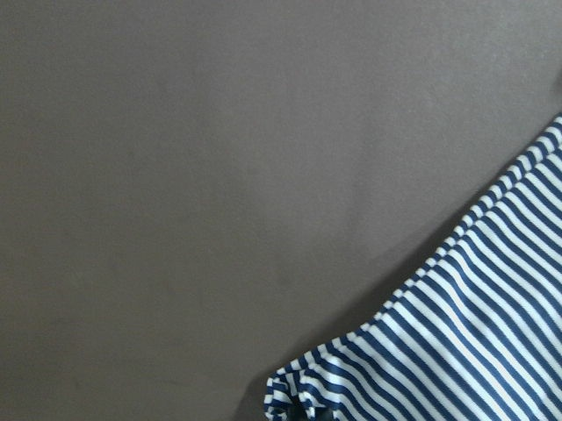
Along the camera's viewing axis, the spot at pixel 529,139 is seven inches out.
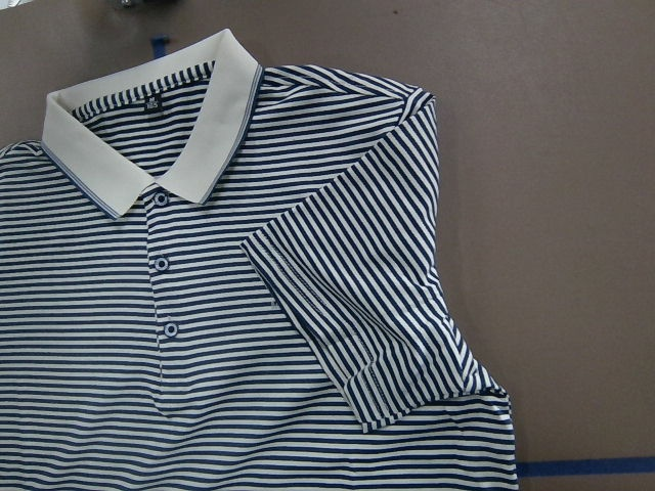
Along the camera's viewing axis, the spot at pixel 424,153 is thirteen inches out.
